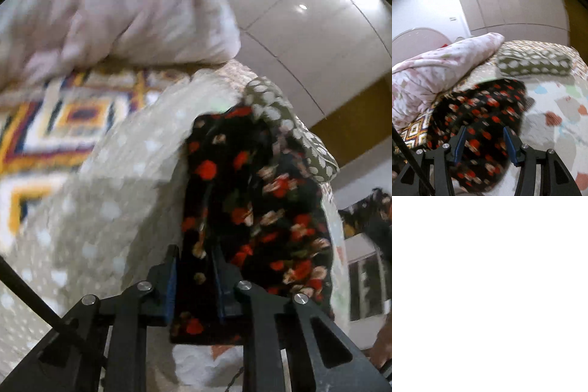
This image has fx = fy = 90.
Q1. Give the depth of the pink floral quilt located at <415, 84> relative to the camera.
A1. Roughly 306 millimeters.

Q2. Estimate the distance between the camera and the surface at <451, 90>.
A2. It's roughly 446 millimeters from the lens.

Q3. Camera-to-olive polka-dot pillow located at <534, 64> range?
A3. The olive polka-dot pillow located at <534, 64> sits about 367 millimeters away.

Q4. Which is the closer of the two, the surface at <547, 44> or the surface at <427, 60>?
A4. The surface at <427, 60> is closer to the camera.

